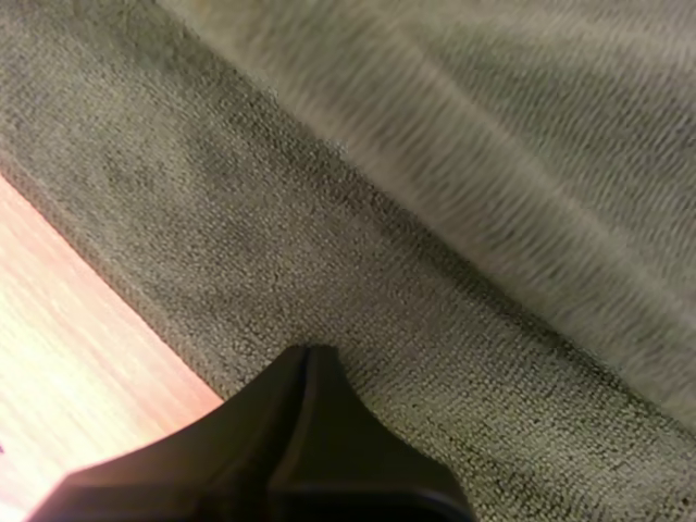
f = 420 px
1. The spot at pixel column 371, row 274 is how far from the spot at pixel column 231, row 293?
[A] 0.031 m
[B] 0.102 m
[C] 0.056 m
[C]
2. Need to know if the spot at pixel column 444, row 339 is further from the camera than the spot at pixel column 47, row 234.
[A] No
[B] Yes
[B]
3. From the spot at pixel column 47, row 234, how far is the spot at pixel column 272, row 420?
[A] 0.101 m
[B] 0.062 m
[A]
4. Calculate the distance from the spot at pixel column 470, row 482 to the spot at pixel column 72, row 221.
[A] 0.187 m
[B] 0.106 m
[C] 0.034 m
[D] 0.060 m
[A]
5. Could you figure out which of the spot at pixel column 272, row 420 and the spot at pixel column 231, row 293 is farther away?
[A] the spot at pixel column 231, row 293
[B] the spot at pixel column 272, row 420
[A]
